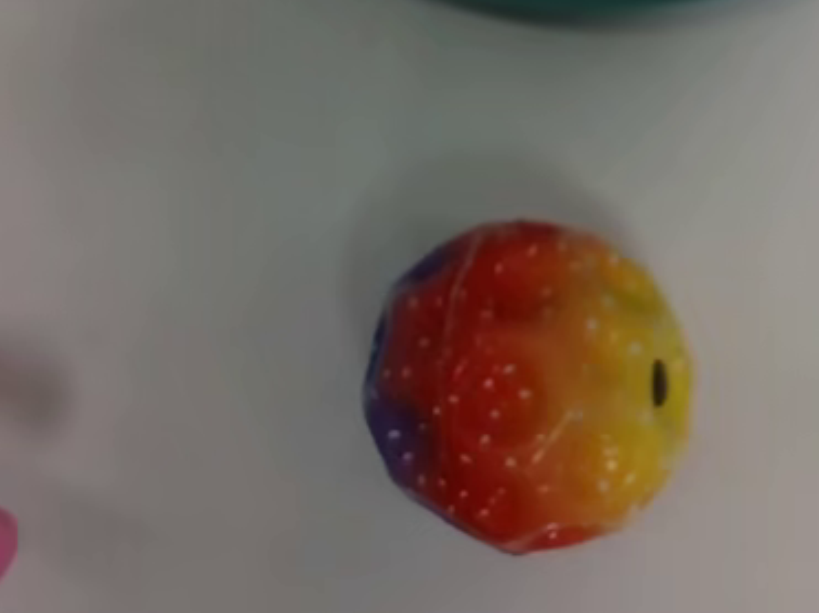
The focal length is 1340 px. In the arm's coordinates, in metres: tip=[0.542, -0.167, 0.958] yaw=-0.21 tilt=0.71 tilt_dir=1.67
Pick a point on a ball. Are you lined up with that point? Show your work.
Ball: pixel (530, 382)
Where the gripper would land if lowered vertically: (628, 510)
Gap right in the picture ~ -0.016 m
Gap up in the picture ~ 0.023 m
Picture right, in the arm's axes = (cos(yaw), sin(yaw)) = (cos(-0.21), sin(-0.21)) = (0.978, -0.208)
Picture up, in the arm's axes = (-sin(yaw), cos(yaw)) = (0.208, 0.978)
Move = gap right * picture right + gap up * picture up = -0.016 * (0.978, -0.208) + 0.023 * (0.208, 0.978) = (-0.011, 0.026) m
Goal = tip + move = (0.542, -0.167) + (-0.011, 0.026) = (0.531, -0.141) m
Length of the move = sqrt((-0.011)**2 + 0.026**2) = 0.028 m
Lined up (within 0.02 m)? 0.028 >= 0.02, so no
